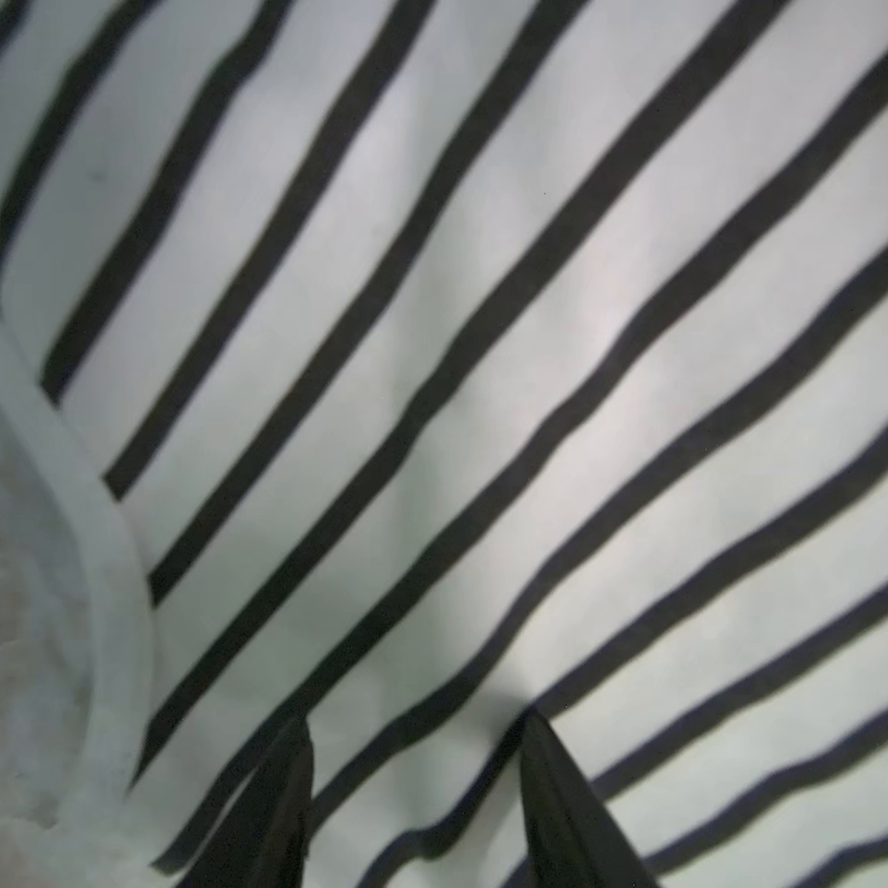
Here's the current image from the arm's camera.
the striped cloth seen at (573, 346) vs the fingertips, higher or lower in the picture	higher
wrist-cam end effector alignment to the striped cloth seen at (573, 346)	right 2.7 centimetres; up 6.6 centimetres
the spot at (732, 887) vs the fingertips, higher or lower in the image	lower
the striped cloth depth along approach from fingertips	1.6 centimetres
